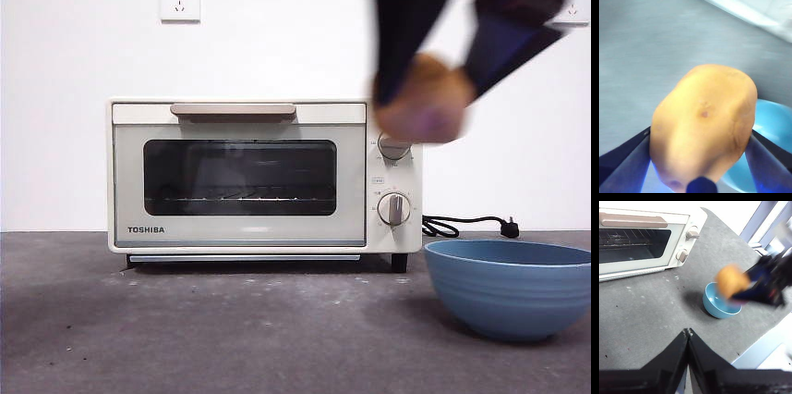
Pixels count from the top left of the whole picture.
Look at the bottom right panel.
For alignment with the potato @ (730, 280), would you move the gripper left or right?
right

How far forward of the tool tip is the potato @ (730, 280), along the tool axis? Measure in cm.
23.1 centimetres

